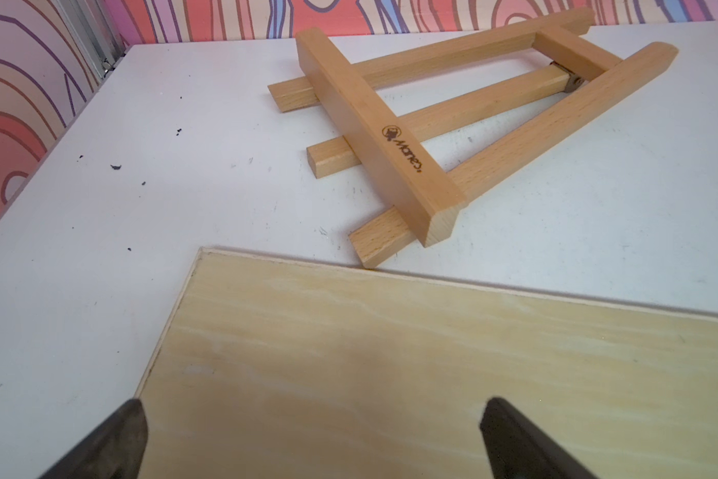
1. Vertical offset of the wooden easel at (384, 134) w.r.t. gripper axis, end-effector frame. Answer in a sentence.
In tool coordinates, the vertical delta from the gripper's pointing axis to the wooden easel at (384, 134) is 1.7 inches up.
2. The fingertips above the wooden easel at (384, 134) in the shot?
No.
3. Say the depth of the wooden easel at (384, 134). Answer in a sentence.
The wooden easel at (384, 134) sits 7.6 inches from the camera.
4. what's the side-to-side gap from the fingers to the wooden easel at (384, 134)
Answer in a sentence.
Lining my fingers up with the wooden easel at (384, 134) takes a sideways move of 1.6 inches right.
